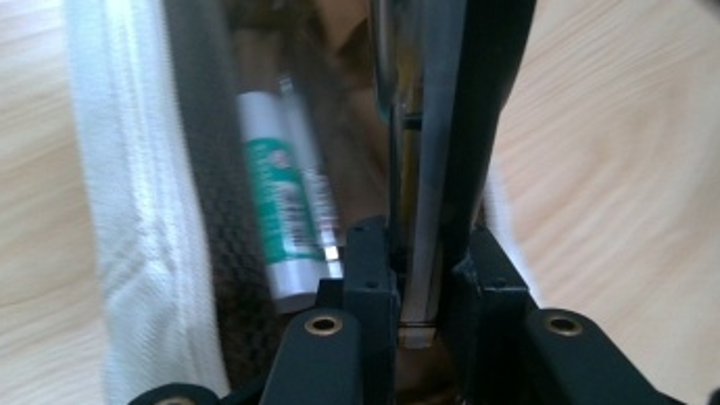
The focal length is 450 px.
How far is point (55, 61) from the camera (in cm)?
21.5
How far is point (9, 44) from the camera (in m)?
0.213
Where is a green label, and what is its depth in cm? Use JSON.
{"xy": [276, 178], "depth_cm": 19.0}
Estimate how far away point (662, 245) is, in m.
0.249
